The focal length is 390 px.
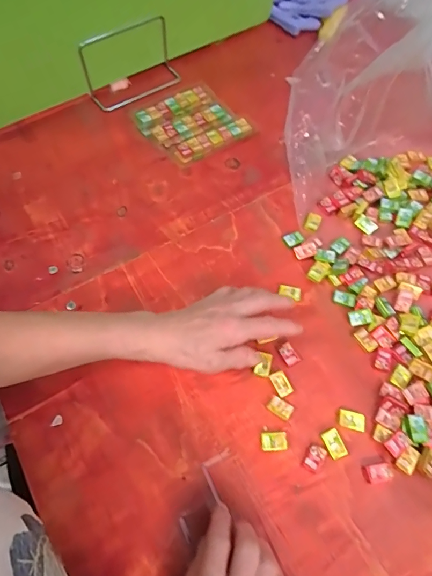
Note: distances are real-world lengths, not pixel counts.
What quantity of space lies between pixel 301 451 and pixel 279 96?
1.803 ft

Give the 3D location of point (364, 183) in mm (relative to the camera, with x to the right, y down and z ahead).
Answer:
(211, -148, 548)

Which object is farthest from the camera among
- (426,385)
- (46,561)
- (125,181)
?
(125,181)

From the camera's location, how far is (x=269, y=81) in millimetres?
665

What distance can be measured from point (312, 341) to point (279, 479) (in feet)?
0.510

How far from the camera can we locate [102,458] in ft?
1.282

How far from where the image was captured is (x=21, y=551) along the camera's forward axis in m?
0.285

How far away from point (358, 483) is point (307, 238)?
0.952 feet

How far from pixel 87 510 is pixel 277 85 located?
0.674 meters

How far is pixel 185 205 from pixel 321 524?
40.7cm

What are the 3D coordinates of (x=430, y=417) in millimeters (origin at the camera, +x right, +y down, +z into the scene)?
(227, 137, 417)

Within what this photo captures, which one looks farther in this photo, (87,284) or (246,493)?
(87,284)

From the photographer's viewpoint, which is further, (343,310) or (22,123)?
(22,123)

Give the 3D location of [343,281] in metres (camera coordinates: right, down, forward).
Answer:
(0.159, -0.009, 0.485)

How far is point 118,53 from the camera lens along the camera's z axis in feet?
1.988

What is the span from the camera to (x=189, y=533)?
0.362 metres

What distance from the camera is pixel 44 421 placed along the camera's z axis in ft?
1.337

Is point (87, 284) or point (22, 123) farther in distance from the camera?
point (22, 123)

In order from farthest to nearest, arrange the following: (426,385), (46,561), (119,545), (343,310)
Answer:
(343,310), (426,385), (119,545), (46,561)

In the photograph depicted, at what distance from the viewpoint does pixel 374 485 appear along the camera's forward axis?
389 mm

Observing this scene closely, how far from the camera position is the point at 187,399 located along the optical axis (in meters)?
0.421

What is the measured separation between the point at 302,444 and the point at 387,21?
518 millimetres

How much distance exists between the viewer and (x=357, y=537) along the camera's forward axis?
0.372 meters
